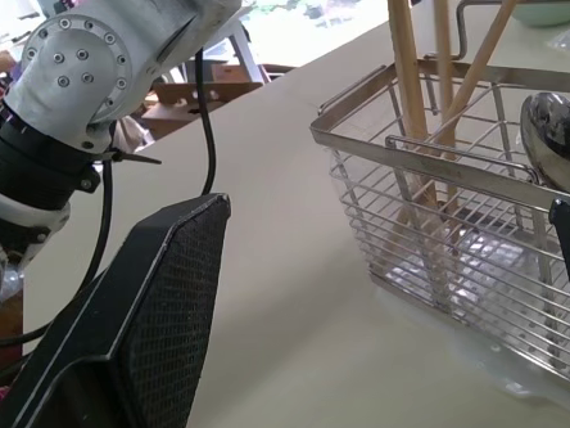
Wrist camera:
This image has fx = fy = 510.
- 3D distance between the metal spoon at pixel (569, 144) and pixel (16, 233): 26.1 cm
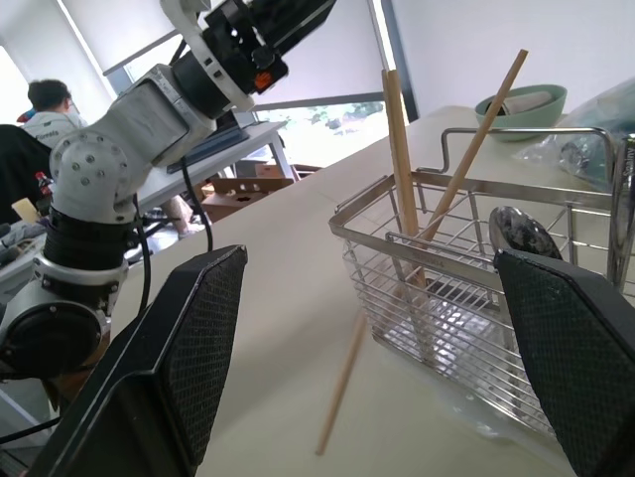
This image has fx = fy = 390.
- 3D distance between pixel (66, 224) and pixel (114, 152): 6.1 cm
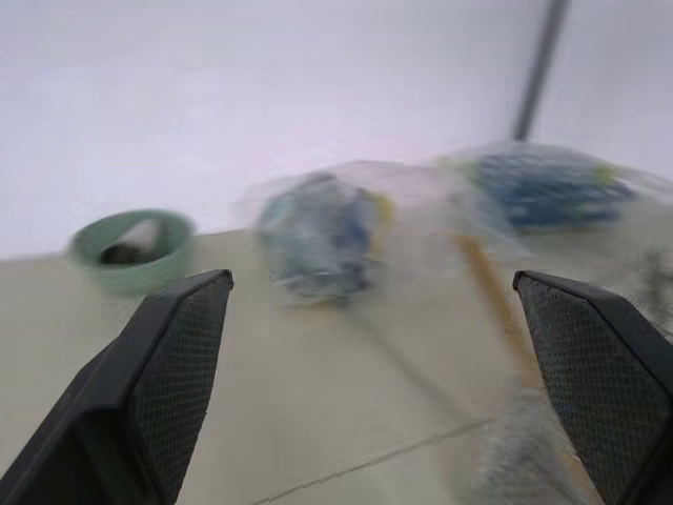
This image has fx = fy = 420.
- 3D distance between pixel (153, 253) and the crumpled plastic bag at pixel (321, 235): 22.2 cm
